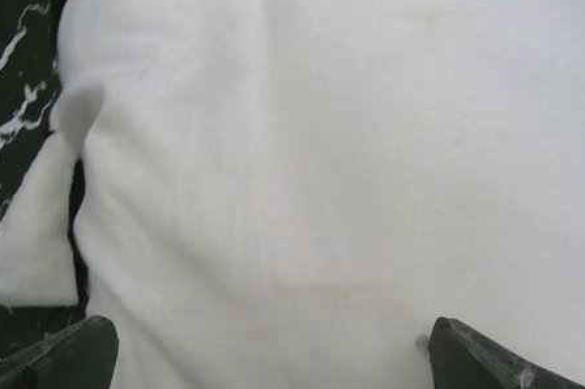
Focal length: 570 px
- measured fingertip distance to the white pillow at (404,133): 7 cm
